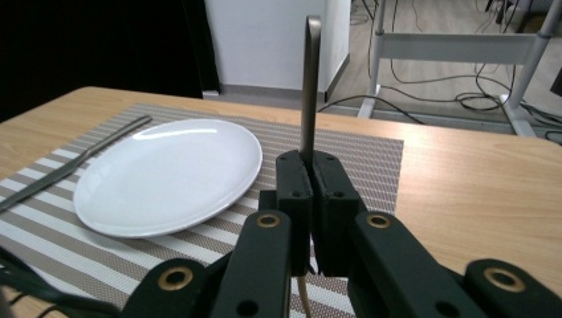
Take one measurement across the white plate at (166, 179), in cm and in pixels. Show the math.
Real size ≈ 19.4 cm
Edges: (76, 209), (259, 147)
Apparent size = √((259 − 76)² + (209 − 147)²) = 193 px
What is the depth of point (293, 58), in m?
1.770
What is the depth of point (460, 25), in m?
3.065
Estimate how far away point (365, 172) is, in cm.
31.3
